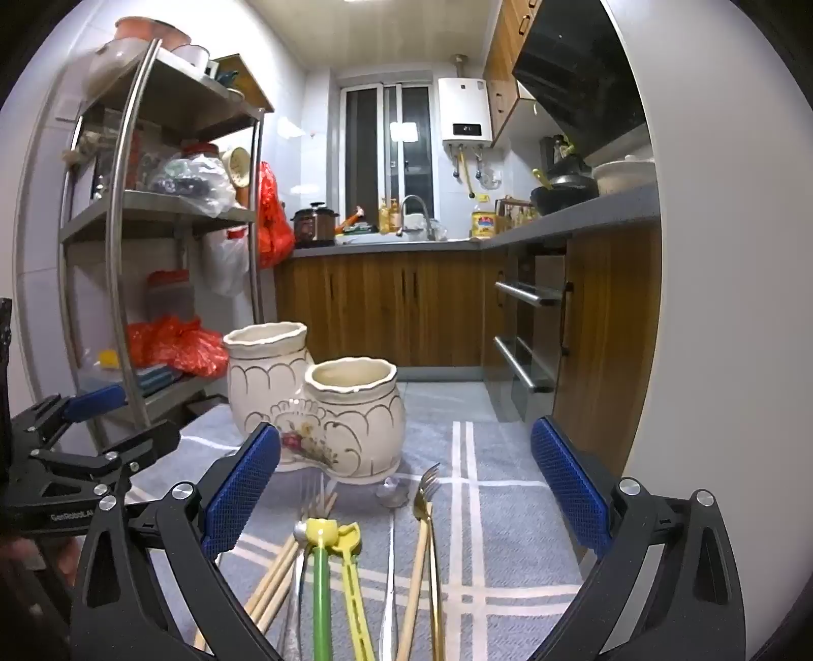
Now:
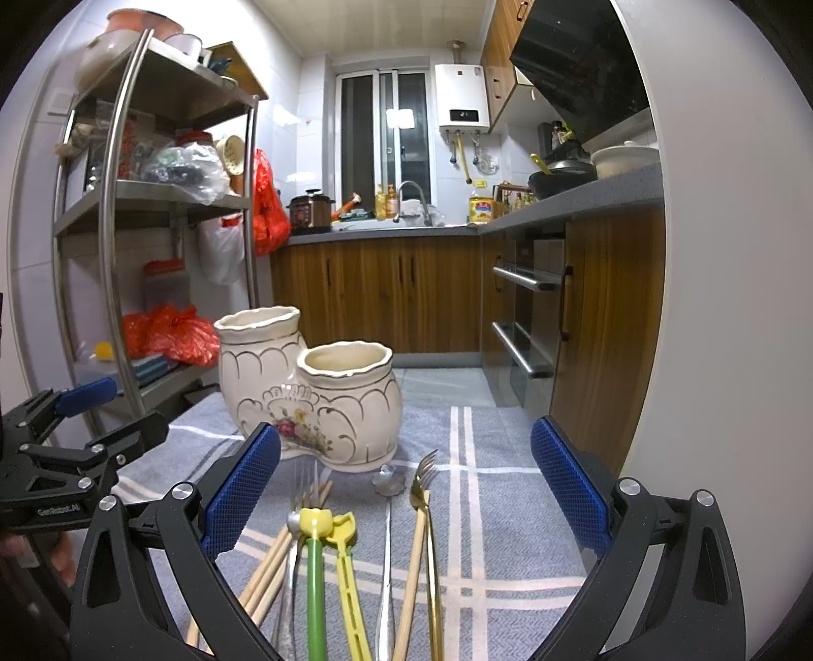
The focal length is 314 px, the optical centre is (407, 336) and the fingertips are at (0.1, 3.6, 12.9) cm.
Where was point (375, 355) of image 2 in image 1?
[381, 371]
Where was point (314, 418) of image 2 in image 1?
[321, 432]
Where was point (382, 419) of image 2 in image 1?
[387, 434]
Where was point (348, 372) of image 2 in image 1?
[354, 388]
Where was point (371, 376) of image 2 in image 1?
[376, 392]
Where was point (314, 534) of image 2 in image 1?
[320, 543]
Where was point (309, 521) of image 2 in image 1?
[315, 530]
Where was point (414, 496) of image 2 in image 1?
[417, 507]
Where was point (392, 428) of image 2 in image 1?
[396, 443]
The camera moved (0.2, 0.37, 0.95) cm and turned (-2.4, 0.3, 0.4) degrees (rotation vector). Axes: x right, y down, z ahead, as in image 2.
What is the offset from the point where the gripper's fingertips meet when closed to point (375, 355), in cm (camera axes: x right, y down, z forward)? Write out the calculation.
Match in image 1: (381, 371)
Lens distortion: small
Corrected for the turn = (381, 371) rotated by (2.4, -0.3, -0.4) degrees = (380, 358)
Parallax in x = 380 - 375 = 5 px, too small to triangulate
Depth by eye ≈ 28.0 cm
Right of the camera = (x - centre x) * depth / focal length = (375 - 407) * 28.0 / 314 = -2.9 cm
Down from the camera = (y - centre y) * depth / focal length = (355 - 336) * 28.0 / 314 = 1.7 cm
Offset = (right, down, depth) - fingertips = (-2.9, 1.7, 28.0) - (0.1, 3.6, 12.9) = (-3.0, -1.9, 15.1) cm
If I closed now, would that point be between the fingertips? no
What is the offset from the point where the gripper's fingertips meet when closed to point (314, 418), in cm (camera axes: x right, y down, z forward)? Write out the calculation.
Match in image 1: (321, 432)
Lens distortion: small
Corrected for the turn = (321, 432) rotated by (2.4, -0.3, -0.4) degrees = (321, 419)
Parallax in x = 321 - 314 = 7 px, too small to triangulate
Depth by eye ≈ 23.3 cm
Right of the camera ≈ -7.3 cm
Down from the camera ≈ 6.5 cm
Offset = (right, down, depth) - fingertips = (-7.3, 6.5, 23.3) - (0.1, 3.6, 12.9) = (-7.4, 2.9, 10.4) cm
If I closed now, would that point be between the fingertips? no
